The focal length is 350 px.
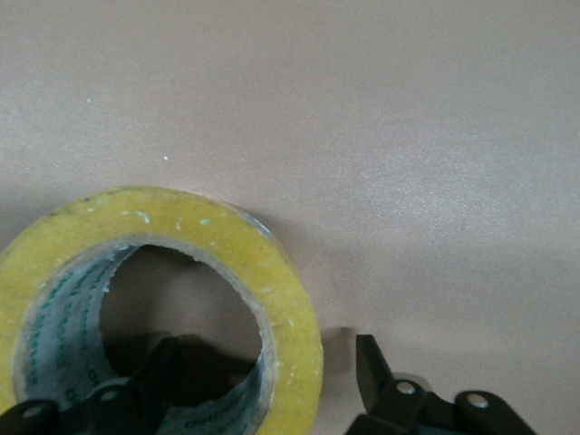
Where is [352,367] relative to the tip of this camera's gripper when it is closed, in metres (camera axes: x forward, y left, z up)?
(-0.010, -0.037, -0.006)

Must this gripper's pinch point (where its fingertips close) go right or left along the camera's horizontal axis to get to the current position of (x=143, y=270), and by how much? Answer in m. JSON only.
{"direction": "left", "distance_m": 0.053}

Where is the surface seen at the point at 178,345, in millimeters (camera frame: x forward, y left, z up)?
(147, 48, -54)

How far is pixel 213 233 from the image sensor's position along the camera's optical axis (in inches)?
4.26

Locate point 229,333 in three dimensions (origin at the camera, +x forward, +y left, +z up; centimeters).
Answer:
(15.1, 2.7, -5.0)

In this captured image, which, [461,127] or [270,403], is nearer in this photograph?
[270,403]

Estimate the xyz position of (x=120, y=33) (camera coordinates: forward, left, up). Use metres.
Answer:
(0.147, 0.072, 0.079)

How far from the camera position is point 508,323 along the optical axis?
0.156 m

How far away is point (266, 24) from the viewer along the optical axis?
150mm

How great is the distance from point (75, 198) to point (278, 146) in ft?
0.290

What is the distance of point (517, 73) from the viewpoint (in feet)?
0.510

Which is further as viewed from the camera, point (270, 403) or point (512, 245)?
point (512, 245)

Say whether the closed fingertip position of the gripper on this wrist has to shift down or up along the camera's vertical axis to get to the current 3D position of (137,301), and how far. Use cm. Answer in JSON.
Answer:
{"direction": "up", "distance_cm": 2.4}

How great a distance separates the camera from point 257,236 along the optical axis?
0.360 feet

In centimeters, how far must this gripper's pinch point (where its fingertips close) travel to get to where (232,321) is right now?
2.5

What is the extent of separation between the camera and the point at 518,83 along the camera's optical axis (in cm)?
15.6

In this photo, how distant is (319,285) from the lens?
0.152m

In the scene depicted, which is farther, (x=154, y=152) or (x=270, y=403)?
(x=154, y=152)

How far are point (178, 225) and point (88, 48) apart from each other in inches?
3.86

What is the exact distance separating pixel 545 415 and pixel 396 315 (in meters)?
0.083

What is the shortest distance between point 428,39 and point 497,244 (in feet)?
0.315

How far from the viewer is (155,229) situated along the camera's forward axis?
10.7 cm

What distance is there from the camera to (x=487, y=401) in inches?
3.85

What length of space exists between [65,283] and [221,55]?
0.107m

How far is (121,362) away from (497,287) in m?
0.168
